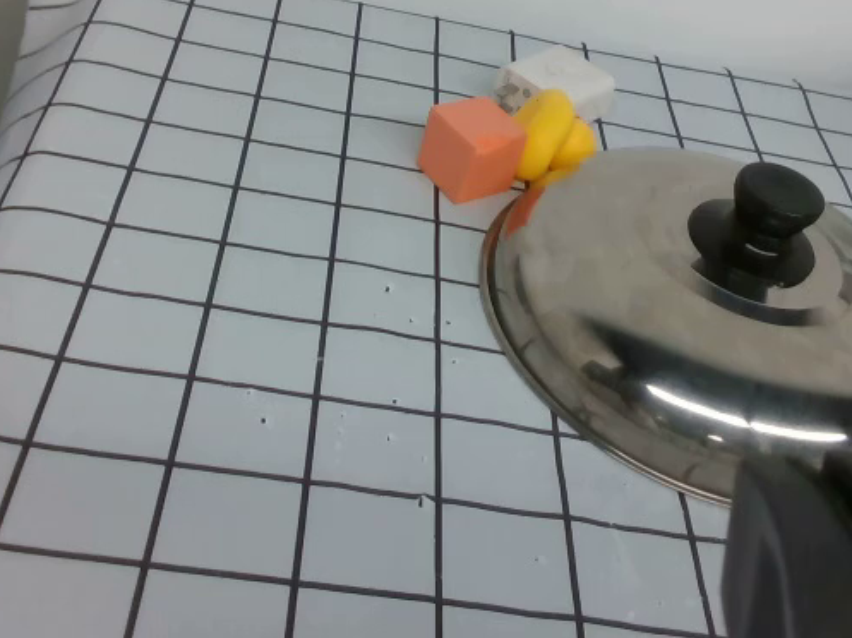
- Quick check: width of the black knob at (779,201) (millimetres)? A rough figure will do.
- About 37 millimetres across.
